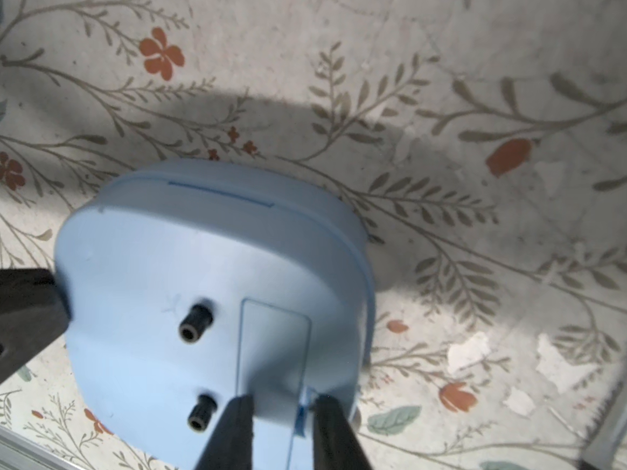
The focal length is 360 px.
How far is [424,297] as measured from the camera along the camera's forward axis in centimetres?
12.4

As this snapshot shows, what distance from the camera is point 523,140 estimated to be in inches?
3.85

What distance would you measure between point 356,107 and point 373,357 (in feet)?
0.280

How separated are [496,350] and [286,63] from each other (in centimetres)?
10.9

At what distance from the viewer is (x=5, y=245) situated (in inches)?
6.34

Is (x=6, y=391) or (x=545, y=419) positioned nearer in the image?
(x=545, y=419)

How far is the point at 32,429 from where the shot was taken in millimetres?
225

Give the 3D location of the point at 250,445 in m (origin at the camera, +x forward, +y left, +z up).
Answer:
(0.084, 0.015, -0.044)

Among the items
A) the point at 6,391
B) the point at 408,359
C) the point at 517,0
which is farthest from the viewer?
the point at 6,391

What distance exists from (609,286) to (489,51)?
0.232 ft

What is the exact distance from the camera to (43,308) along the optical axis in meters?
0.098

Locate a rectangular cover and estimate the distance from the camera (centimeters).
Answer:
(271, 340), 9.5 centimeters

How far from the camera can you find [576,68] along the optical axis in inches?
3.51

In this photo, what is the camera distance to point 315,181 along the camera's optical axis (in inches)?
4.53

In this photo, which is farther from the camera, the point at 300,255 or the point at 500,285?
the point at 500,285

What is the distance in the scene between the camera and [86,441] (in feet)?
0.702

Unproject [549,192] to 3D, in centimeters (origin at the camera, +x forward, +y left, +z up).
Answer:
(10.2, -6.3, 1.1)

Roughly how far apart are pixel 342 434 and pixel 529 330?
0.074m
